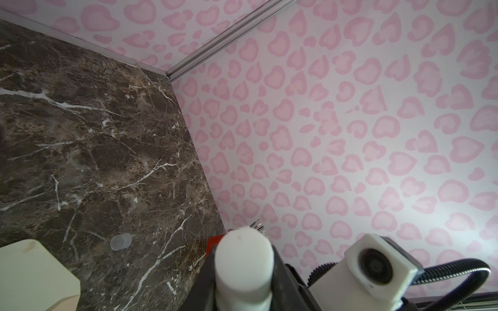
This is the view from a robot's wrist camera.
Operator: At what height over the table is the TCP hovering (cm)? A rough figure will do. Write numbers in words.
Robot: thirty-three centimetres
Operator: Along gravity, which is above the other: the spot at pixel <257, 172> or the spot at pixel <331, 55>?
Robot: the spot at pixel <331, 55>
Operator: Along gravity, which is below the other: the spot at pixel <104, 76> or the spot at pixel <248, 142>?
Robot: the spot at pixel <104, 76>
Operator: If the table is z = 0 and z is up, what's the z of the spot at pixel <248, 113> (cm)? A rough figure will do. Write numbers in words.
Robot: twenty-two centimetres
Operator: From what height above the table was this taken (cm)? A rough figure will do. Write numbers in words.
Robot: thirty-seven centimetres
